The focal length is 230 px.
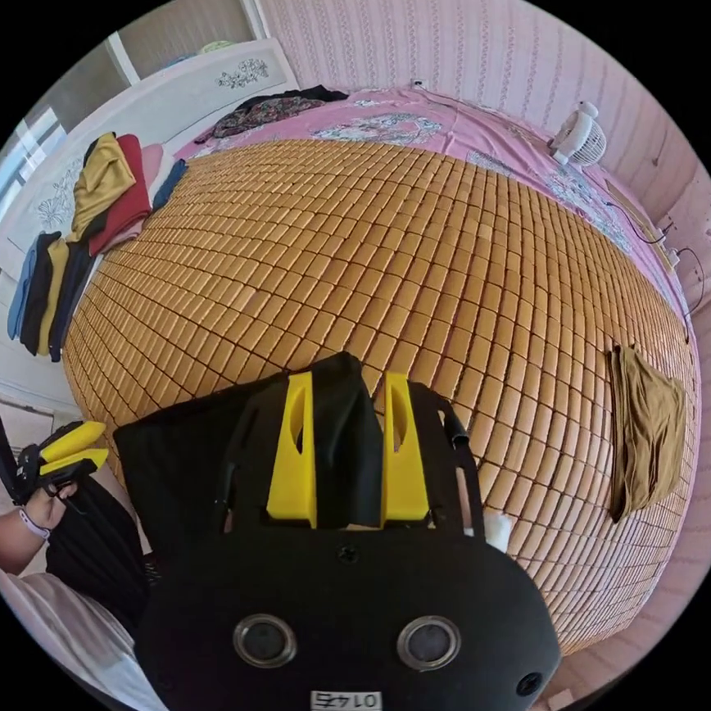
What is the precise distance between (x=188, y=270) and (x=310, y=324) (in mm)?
260

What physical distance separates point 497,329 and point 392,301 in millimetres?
128

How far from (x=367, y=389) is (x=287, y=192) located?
0.396 metres

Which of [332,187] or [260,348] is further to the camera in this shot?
[332,187]

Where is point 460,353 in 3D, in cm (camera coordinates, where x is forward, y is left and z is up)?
(23.0, -11.2, 0.3)

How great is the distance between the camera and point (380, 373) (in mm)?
231

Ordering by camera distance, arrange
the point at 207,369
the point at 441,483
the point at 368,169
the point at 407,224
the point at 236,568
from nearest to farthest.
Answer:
the point at 236,568 < the point at 441,483 < the point at 207,369 < the point at 407,224 < the point at 368,169

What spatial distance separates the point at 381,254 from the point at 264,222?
0.212 metres

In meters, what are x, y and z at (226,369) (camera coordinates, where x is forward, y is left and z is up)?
(0.245, 0.153, -0.014)

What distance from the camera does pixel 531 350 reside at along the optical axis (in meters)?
0.226

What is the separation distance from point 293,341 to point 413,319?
137mm

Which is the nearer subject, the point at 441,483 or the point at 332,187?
the point at 441,483

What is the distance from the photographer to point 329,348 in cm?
24.7

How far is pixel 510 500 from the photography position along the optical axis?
0.564ft

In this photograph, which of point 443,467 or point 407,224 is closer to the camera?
point 443,467

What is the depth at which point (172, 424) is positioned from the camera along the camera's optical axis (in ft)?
0.734

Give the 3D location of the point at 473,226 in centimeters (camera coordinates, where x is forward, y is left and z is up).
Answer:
(29.8, -18.2, 20.0)

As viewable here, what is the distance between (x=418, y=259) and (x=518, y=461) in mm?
265

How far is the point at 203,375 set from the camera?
24.4 centimetres

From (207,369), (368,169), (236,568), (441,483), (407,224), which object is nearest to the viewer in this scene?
(236,568)

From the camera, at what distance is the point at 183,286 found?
302 millimetres

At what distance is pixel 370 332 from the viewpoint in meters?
0.249

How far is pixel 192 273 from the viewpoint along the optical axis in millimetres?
310
